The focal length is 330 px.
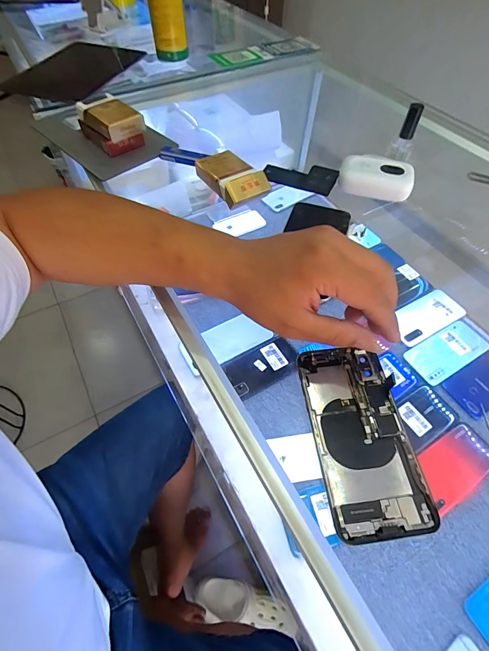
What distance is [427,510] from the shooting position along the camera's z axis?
225 millimetres

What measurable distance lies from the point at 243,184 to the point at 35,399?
1.205 meters

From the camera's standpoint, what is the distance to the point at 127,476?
58.8 centimetres

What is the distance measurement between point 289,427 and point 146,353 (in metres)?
0.865

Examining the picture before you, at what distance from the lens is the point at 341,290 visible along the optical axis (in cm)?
22.6

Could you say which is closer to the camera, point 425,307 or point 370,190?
point 370,190

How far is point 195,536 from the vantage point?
2.896 feet

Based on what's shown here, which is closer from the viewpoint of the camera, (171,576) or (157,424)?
(157,424)

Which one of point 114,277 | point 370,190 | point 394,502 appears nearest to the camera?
point 394,502

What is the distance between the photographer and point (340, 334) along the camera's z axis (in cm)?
24.2

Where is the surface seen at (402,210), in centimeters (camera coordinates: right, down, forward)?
(40.4, -29.5, 85.4)

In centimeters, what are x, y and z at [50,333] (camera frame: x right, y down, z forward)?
(-78.7, 3.2, 134.8)

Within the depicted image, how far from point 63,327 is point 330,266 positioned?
4.558 feet

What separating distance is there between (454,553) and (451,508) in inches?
2.09

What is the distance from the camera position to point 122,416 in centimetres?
65.4

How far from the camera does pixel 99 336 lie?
1.335 meters

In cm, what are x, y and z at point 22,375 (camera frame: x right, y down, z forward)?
(-84.2, 18.8, 126.2)

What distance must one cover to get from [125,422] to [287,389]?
1.051 ft

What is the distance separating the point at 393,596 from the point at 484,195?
3.036 feet

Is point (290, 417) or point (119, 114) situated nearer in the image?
point (119, 114)

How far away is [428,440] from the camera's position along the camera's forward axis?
51.5 cm

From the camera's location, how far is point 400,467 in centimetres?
24.1

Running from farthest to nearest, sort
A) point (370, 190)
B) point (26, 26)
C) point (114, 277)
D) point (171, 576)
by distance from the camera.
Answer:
point (26, 26)
point (171, 576)
point (370, 190)
point (114, 277)
